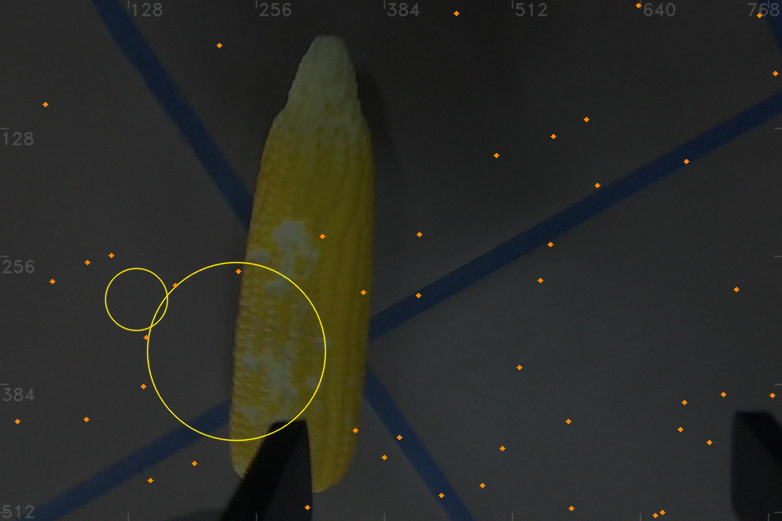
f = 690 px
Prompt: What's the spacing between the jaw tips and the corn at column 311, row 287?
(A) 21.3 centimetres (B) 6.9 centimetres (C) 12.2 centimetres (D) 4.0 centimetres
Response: C

